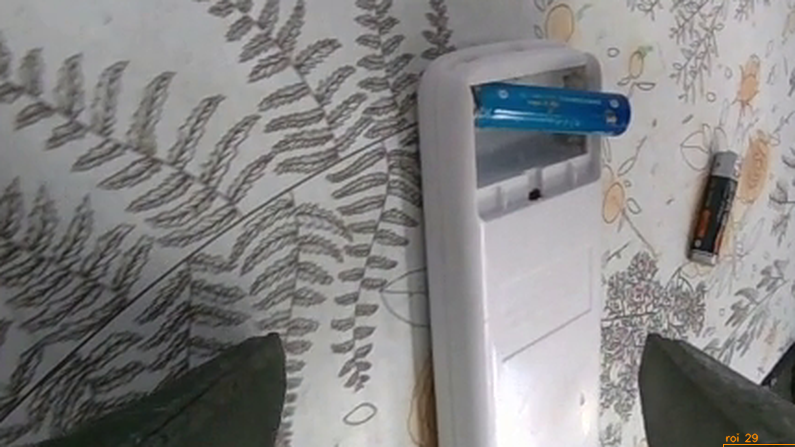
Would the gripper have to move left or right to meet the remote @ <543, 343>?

Right

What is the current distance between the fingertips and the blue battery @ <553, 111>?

0.063m

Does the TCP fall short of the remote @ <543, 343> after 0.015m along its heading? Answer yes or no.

Yes

